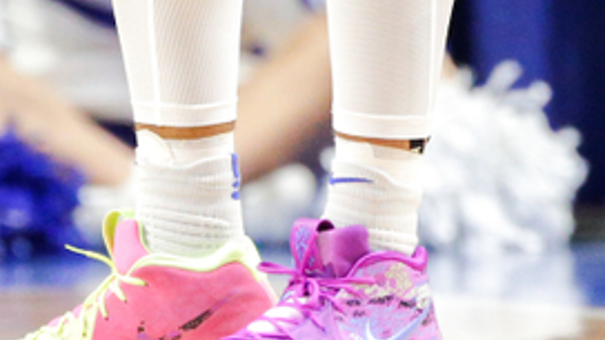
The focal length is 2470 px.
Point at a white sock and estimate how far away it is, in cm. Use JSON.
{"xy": [187, 194], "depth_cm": 244.8}
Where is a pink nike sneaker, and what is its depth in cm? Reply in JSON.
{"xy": [116, 330], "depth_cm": 242.1}
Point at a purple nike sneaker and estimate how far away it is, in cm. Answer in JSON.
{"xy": [325, 338], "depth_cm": 234.9}
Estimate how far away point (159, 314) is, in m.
2.421
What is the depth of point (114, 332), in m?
2.419
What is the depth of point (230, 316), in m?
2.434
